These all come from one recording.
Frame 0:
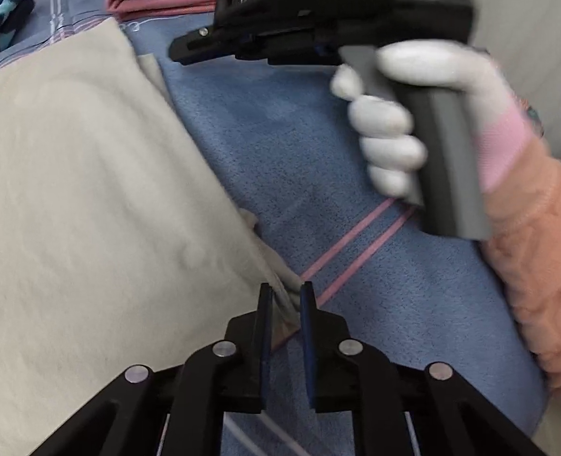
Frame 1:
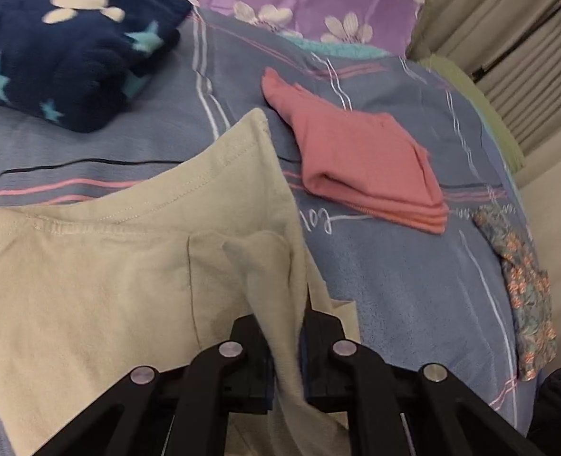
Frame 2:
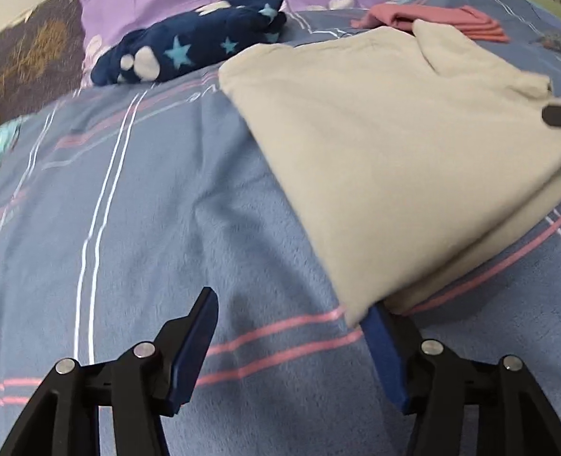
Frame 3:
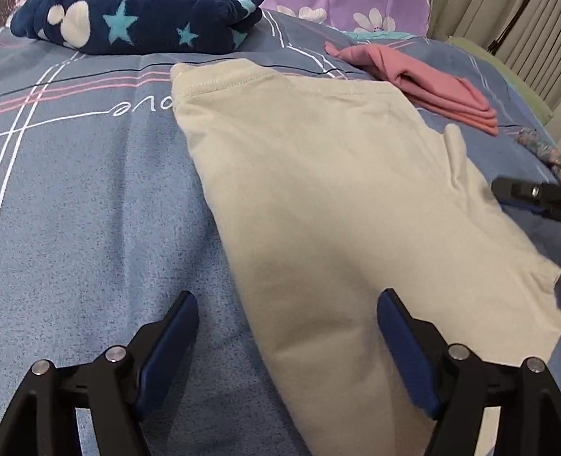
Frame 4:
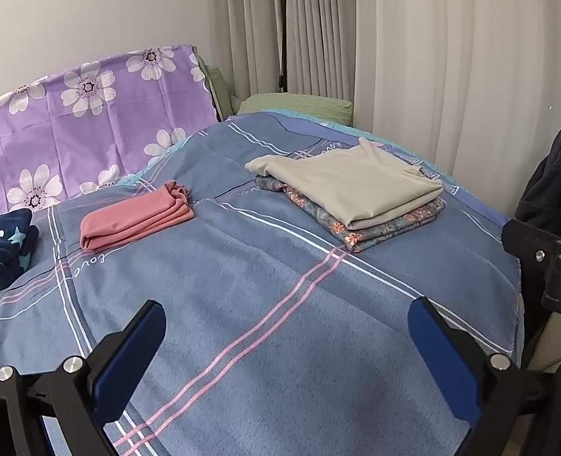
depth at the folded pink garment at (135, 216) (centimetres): 45
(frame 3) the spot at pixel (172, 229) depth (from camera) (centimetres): 14
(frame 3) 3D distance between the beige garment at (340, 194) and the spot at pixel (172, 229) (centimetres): 9
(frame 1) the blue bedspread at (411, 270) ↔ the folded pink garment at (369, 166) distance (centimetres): 12
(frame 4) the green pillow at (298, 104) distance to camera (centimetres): 103
